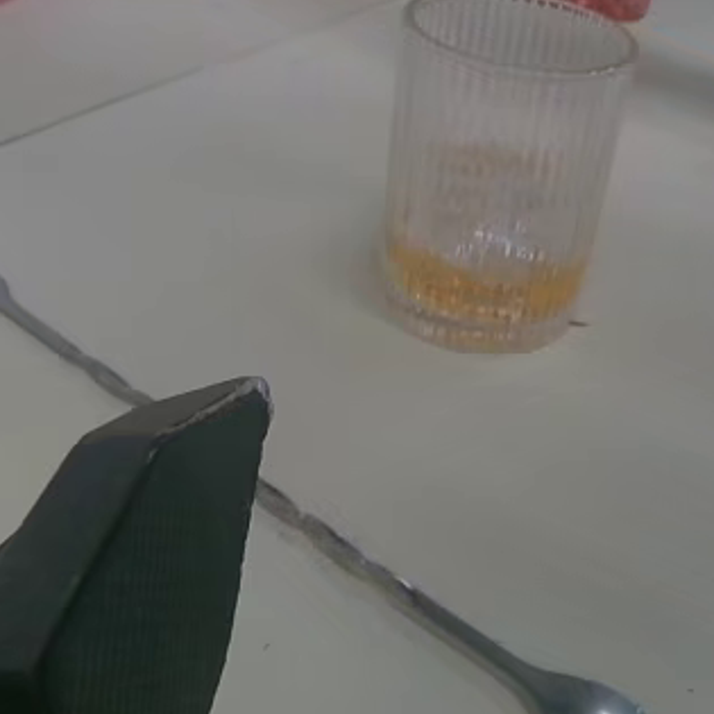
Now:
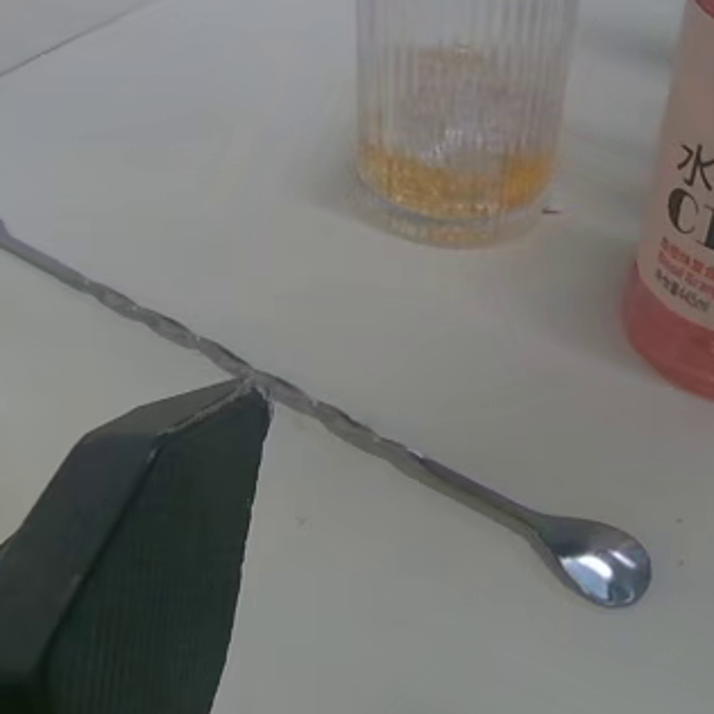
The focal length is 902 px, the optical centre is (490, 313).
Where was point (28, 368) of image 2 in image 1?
[5, 445]
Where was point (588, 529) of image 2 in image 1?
[584, 690]
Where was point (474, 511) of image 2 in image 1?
[463, 655]
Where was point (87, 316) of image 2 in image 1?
[76, 393]
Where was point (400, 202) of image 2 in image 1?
[419, 301]
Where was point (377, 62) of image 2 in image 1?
[409, 156]
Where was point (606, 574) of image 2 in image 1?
out of view
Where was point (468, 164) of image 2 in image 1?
[494, 269]
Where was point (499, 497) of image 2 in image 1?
[492, 642]
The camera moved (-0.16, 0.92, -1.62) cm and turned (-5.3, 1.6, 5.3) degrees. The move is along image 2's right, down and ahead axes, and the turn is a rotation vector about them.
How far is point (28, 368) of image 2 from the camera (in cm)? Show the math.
Match in image 1: (5, 445)
Lens distortion: small
With the camera's turn undone = (5, 445) rotated by (5.3, -1.6, -5.3) degrees = (-12, 408)
Shift in x = -12 - 28 = -40 px
Pixels from centre = -12 - 490 = -502 px
Depth = (focal length * move right - pixels from centre * move ahead) / shift = (902 * (-0.16) - (-502) * (-1.62)) / (-40) = (-144.32 - 813.24) / (-40) = -957.56 / (-40) = 23.9 cm
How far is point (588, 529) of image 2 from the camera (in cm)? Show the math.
Match in image 1: (584, 690)
Lens distortion: small
With the camera's turn undone = (584, 690) rotated by (5.3, -1.6, -5.3) degrees = (585, 586)
Shift in y = 586 - 529 = 57 px
Pixels from centre = 586 - 313 = 273 px
Depth = (focal length * move down - pixels from centre * move ahead) / shift = (902 * 0.92 - 273 * (-1.62)) / 57 = (829.84 - (-442.26)) / 57 = 1272.1 / 57 = 22.3 cm
